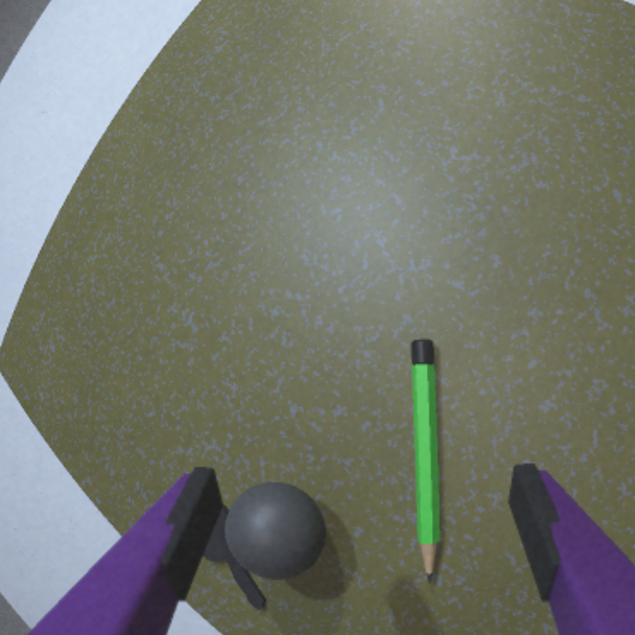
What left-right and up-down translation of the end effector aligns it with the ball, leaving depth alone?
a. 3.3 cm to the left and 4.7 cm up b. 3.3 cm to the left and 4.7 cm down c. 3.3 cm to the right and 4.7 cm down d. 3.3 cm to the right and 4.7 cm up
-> b
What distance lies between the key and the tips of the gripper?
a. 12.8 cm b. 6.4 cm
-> a
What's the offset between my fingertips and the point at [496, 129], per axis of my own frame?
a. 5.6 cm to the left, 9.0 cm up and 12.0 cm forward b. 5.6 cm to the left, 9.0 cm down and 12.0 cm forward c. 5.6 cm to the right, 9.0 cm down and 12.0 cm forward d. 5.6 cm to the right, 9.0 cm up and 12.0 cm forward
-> d
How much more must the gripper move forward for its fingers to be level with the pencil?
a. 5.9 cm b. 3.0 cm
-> a
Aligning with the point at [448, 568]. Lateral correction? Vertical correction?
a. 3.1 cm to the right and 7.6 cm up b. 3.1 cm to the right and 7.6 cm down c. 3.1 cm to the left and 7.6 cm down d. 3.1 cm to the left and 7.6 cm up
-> b
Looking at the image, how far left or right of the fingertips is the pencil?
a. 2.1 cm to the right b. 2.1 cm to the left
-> a
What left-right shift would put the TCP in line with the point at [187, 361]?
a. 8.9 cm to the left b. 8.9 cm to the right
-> a
